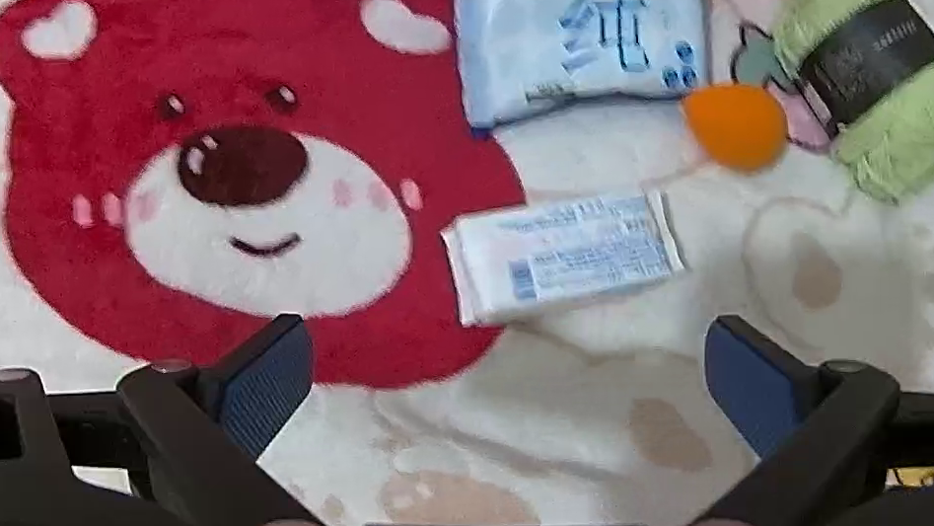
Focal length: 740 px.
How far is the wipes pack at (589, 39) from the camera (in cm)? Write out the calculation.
Actual size ~ 11.6 cm
Endpoints: (458, 38), (707, 41)
Apparent size = sqrt((707 - 458)**2 + (41 - 38)**2) = 249 px
Depth = focal length * actual size / apparent size = 740 * 11.6 / 249 = 34.5 cm
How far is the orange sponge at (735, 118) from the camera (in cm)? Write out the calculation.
Actual size ~ 4.1 cm
Endpoints: (726, 83), (750, 170)
Apparent size = sqrt((750 - 726)**2 + (170 - 83)**2) = 90 px
Depth = focal length * actual size / apparent size = 740 * 4.1 / 90 = 33.7 cm
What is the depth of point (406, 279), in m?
0.287
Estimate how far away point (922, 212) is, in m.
0.343
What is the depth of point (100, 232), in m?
0.264
